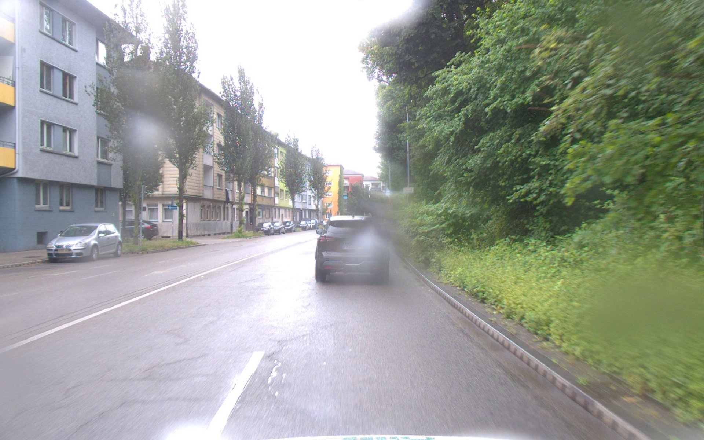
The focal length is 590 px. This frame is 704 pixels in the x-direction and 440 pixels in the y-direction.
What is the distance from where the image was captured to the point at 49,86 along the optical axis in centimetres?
2947

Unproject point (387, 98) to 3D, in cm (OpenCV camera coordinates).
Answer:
(208, -795, 4187)

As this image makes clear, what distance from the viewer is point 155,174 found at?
41.2 meters

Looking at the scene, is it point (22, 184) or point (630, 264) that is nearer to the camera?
point (630, 264)

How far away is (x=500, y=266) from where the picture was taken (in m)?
11.5

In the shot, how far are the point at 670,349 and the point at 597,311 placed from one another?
1.55m

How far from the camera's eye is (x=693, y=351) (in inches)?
185

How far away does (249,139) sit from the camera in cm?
5328

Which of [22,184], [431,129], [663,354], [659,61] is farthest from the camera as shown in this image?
[22,184]

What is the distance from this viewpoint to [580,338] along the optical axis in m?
6.30

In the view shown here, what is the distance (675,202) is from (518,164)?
8.53 m

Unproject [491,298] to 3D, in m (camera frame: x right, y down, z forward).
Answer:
(2.22, 1.30, 9.82)

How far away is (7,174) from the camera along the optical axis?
26.7 meters

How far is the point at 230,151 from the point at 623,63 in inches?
1965

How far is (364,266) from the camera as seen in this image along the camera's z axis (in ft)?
44.1

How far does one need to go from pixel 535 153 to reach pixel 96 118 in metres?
27.9

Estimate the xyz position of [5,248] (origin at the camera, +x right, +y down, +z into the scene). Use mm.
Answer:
(-15887, 1368, 26709)

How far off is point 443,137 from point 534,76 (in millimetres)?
2867

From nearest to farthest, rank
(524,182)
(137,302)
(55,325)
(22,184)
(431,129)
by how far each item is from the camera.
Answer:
(55,325) < (137,302) < (524,182) < (431,129) < (22,184)

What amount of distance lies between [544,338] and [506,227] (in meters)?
12.3

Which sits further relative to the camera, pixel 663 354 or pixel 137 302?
pixel 137 302

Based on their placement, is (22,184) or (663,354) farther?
(22,184)

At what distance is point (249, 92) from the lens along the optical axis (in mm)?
53930
